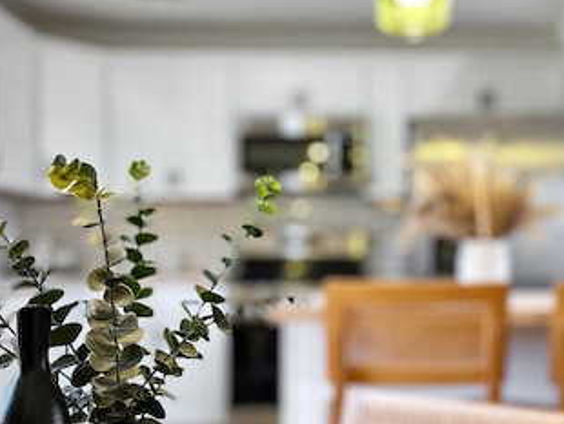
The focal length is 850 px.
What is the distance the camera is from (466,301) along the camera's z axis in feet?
6.38

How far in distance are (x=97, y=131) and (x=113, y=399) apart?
4524 millimetres

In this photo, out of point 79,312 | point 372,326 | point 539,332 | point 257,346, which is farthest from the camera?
point 257,346

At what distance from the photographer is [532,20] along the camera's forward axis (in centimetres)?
522

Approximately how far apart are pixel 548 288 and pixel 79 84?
114 inches

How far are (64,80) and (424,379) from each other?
3590 millimetres

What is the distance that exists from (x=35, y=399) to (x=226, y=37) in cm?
499

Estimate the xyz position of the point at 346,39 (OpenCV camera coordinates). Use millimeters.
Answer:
(417, -1097, 5489)

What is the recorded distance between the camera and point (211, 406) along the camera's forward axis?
4.63 metres

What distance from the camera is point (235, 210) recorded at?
531 cm

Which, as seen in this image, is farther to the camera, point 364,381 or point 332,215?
point 332,215

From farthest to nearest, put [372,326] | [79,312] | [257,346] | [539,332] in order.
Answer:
[257,346], [79,312], [539,332], [372,326]

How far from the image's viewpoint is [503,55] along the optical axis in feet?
16.8

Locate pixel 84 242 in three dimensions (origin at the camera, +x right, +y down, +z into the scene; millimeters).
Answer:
(-1219, 198, 5369)

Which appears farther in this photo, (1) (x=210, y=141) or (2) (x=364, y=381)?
(1) (x=210, y=141)

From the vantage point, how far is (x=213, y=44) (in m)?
5.53

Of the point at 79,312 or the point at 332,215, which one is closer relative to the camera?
the point at 79,312

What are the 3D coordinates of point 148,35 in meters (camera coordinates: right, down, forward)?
(-0.84, -1.11, 5.54)

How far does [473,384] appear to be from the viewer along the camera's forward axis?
6.85 ft

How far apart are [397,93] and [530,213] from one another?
274cm

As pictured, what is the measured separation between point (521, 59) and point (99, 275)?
476 cm

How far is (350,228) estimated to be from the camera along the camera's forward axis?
5269 mm

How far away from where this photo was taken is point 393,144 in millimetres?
5066
